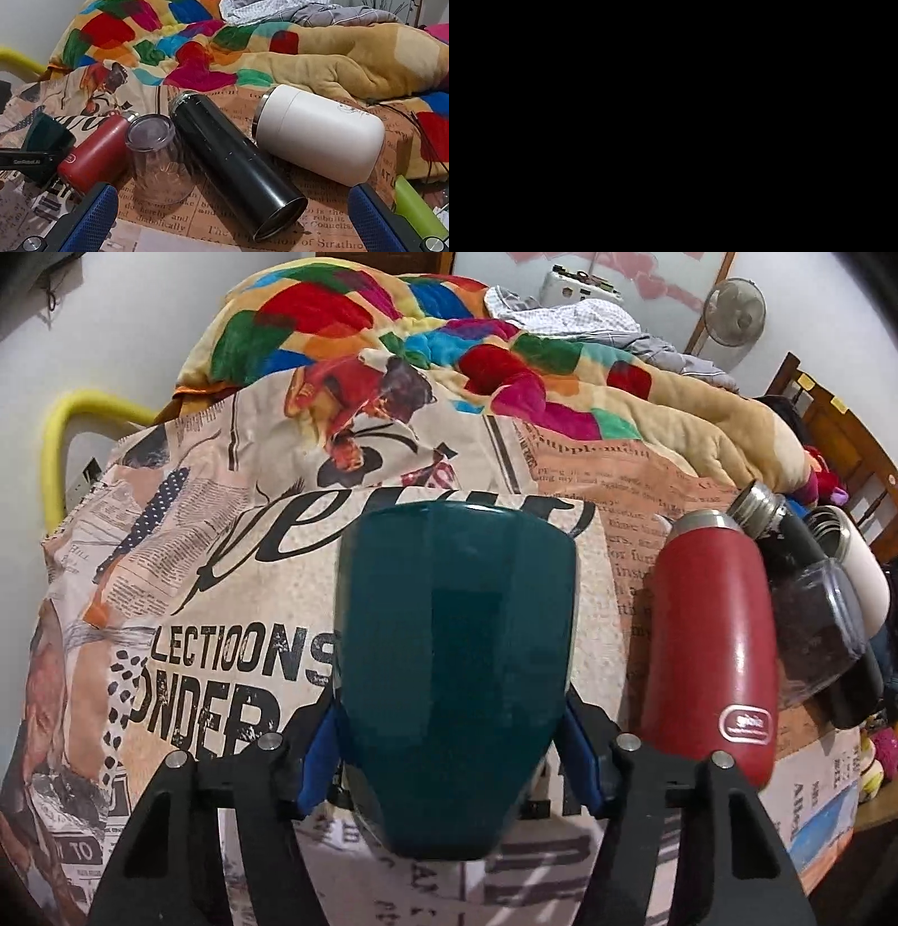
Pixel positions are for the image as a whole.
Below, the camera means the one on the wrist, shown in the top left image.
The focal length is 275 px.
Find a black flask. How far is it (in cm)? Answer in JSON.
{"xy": [239, 166], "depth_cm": 26.3}
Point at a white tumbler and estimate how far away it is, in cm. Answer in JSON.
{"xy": [321, 133], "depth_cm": 27.5}
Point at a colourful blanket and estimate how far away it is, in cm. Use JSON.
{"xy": [195, 38], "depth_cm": 82.8}
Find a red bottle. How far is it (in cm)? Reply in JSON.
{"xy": [95, 153], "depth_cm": 29.4}
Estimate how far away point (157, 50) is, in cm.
84.7
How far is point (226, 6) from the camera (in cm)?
107.2
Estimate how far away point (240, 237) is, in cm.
26.5
